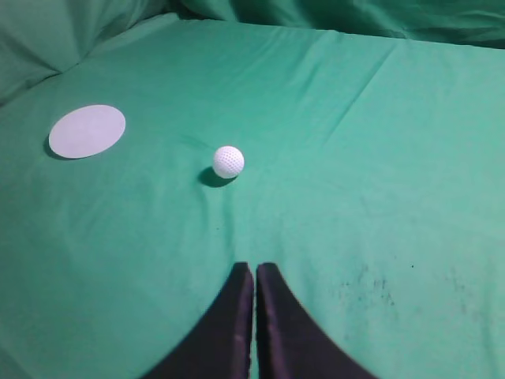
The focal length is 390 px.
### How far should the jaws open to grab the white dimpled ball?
About 39 mm

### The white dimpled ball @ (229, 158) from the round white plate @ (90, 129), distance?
About 287 mm

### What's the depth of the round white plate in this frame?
About 634 mm

